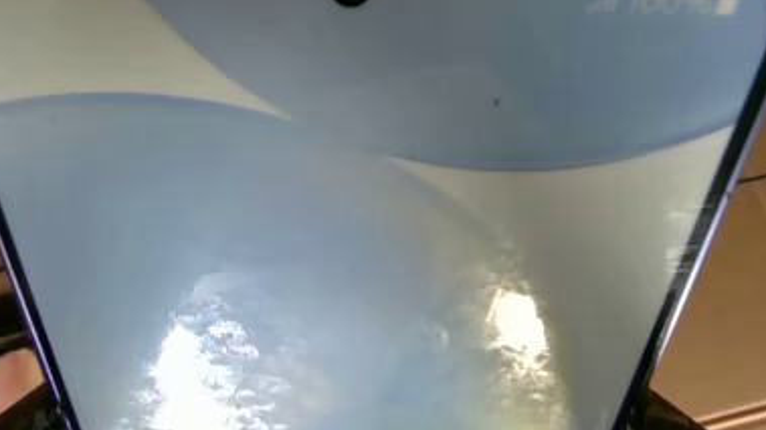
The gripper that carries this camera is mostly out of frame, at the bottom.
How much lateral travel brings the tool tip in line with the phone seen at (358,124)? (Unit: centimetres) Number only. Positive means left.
-0.1
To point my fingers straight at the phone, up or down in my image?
up
